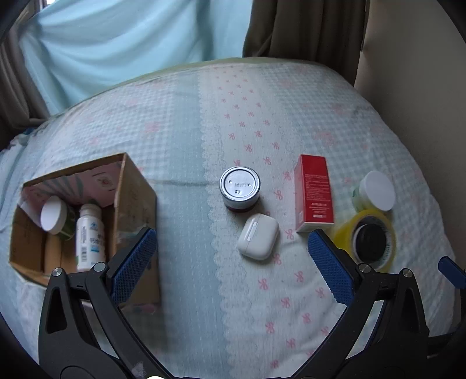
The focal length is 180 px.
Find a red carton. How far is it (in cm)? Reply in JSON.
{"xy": [313, 192], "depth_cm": 22.8}
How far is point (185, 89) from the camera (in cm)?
45.8
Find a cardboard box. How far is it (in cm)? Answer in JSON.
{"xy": [137, 189], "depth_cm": 20.8}
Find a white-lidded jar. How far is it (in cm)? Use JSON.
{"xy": [376, 194], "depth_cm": 21.5}
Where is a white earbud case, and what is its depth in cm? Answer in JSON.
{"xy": [258, 240], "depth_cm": 22.0}
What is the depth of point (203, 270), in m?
0.21
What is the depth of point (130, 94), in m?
0.47
